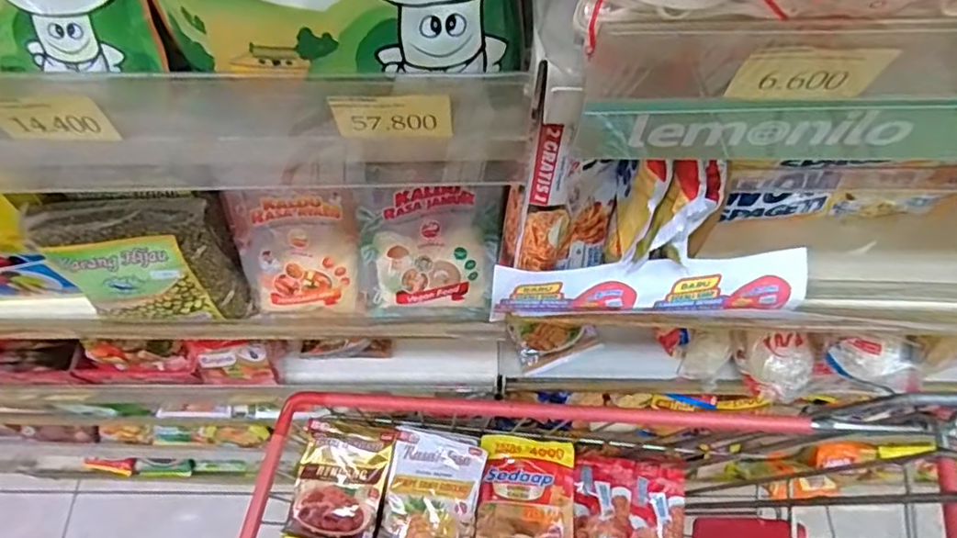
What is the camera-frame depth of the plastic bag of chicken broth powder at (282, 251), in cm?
46.9
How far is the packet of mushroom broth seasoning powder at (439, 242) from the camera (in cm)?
46.1
